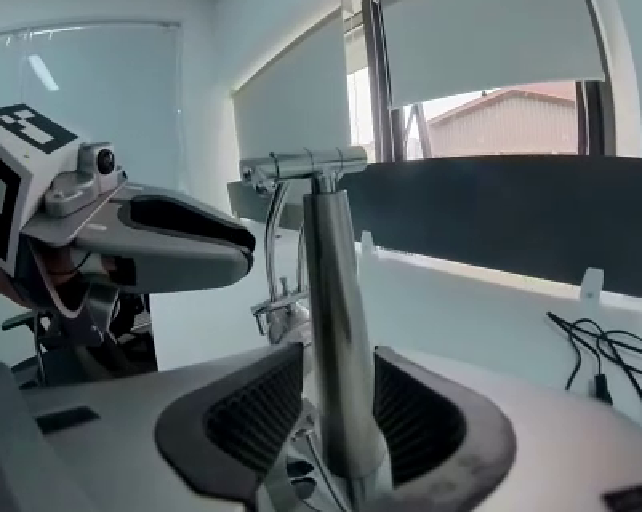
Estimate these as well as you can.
Question: What's the camera's distance to the upright post at [333, 324], in cm?
Answer: 10.7 cm.

Question: What is the distance between the camera and point [527, 300], in cm?
Answer: 35.0 cm.

Question: Any idea how far the upright post at [333, 324] is from point [292, 261], in cm?
Answer: 60.5 cm.

